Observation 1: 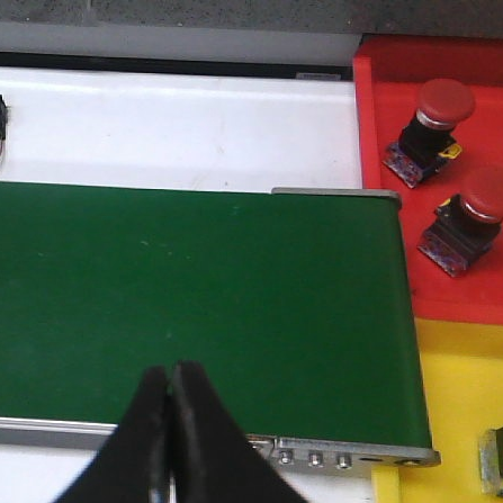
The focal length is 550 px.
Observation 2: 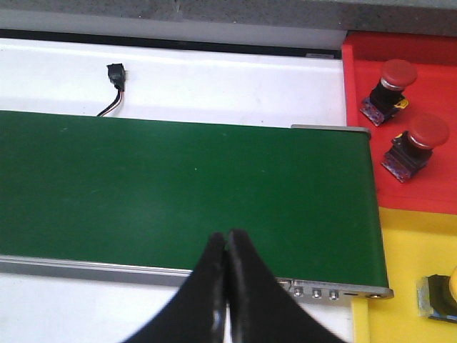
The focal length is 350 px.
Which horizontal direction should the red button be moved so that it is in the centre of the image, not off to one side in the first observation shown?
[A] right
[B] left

B

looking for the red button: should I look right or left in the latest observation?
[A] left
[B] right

B

